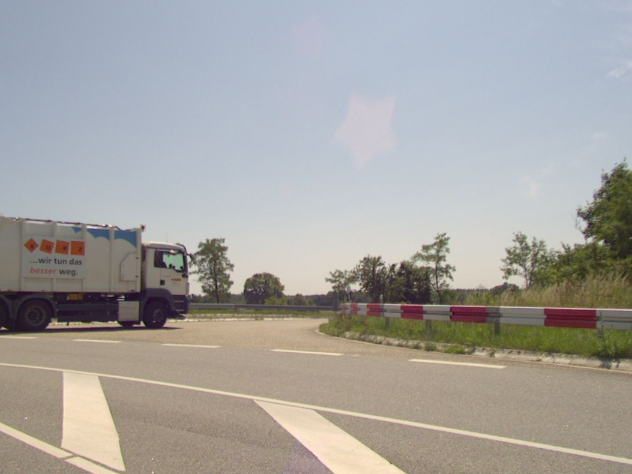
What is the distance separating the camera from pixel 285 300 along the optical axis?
176 ft

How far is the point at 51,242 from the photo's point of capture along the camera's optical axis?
17971 millimetres

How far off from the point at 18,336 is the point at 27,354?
530 cm

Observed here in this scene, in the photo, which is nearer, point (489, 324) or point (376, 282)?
point (489, 324)

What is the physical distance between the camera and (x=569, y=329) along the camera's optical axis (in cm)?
1090

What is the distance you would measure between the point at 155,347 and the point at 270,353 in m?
3.11

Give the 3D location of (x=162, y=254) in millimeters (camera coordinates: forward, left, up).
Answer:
(20595, 5378, -615)

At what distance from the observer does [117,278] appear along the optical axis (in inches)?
764

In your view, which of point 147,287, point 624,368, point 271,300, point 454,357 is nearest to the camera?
point 624,368

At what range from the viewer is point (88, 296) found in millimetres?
19369

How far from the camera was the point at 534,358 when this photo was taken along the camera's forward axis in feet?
32.5

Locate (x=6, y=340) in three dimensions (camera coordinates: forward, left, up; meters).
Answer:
(14.82, 8.05, -2.61)

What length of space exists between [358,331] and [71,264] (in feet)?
30.7

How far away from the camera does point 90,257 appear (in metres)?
18.9

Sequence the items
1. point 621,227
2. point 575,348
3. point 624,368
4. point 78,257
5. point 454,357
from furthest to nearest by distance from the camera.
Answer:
point 621,227 → point 78,257 → point 454,357 → point 575,348 → point 624,368

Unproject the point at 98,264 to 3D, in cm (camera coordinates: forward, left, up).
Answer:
(1901, 712, -89)

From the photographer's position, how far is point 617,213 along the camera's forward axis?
86.2ft

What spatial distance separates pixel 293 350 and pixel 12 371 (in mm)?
5171

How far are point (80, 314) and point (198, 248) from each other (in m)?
34.4

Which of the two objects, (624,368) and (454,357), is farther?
(454,357)

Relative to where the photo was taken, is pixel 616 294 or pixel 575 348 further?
pixel 616 294

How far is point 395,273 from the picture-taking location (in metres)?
58.4

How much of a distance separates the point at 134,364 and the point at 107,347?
3.21 metres
